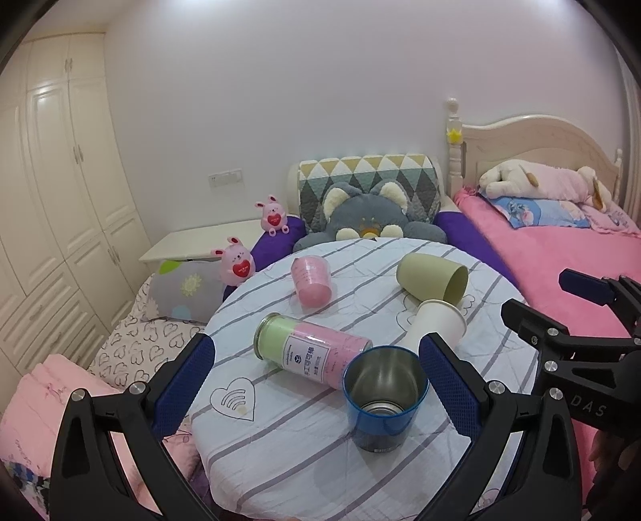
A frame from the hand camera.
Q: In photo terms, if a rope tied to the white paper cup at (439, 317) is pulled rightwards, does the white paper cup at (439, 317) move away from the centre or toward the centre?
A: away from the centre
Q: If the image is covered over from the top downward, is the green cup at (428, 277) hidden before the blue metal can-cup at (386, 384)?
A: yes
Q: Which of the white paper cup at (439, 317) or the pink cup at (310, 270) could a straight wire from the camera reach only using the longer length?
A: the pink cup
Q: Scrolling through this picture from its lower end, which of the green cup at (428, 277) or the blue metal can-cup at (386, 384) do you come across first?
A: the blue metal can-cup
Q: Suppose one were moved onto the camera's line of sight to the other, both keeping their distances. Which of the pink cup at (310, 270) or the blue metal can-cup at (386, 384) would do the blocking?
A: the blue metal can-cup
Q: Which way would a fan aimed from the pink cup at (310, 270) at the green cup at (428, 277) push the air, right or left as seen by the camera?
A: right
